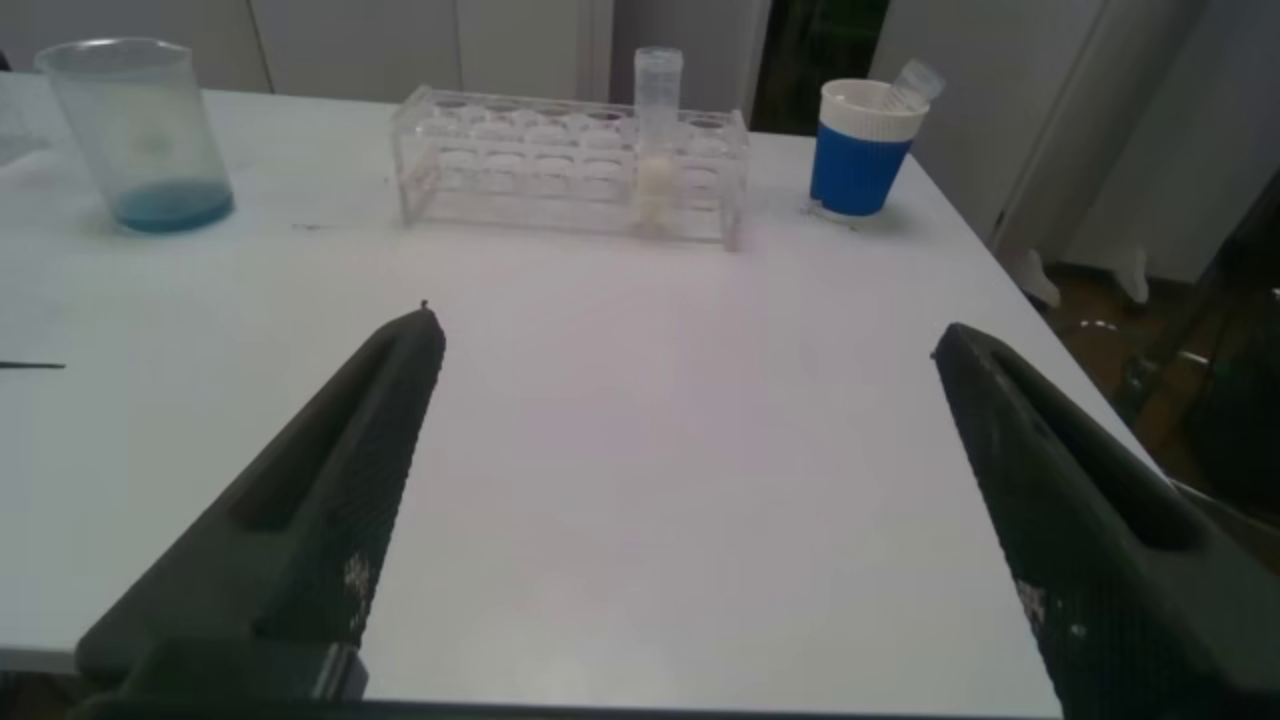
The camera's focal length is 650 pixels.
### How much length does the cup at pixel 123,81 have? No need to be exact.
12 centimetres.

### What's the z-distance of the cup at pixel 123,81 from the camera? No need to be exact.
The cup at pixel 123,81 sits about 37 centimetres away.

### How far is the test tube at pixel 661,61 to the cup at pixel 123,81? No need to be exact.
I get 31 centimetres.

